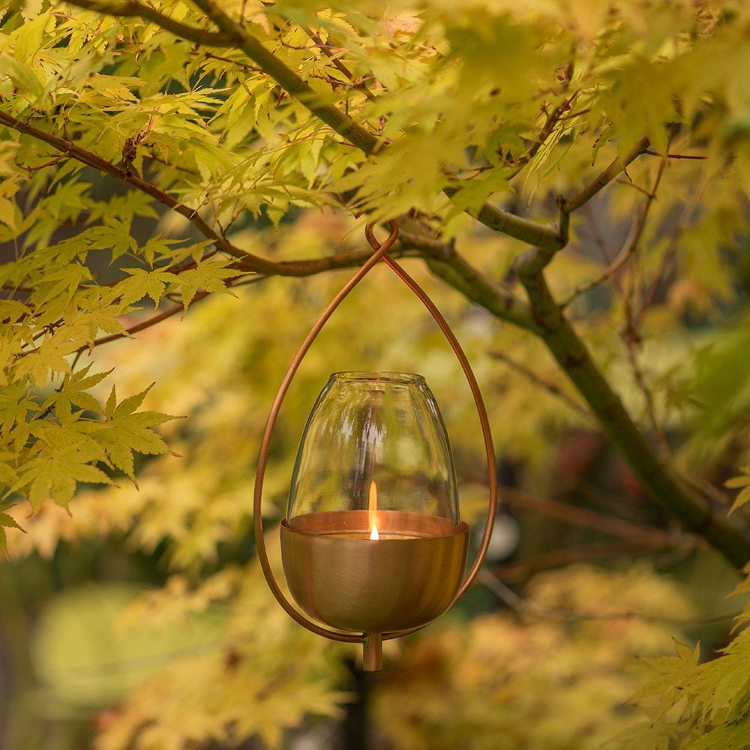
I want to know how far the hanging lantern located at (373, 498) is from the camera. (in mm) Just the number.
724
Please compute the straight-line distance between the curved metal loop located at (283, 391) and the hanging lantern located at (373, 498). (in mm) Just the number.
86
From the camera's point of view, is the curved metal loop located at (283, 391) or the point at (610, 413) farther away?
point at (610, 413)
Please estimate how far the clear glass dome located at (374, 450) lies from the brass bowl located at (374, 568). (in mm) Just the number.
80
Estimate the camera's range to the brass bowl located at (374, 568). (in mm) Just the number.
667
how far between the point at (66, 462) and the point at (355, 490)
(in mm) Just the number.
163
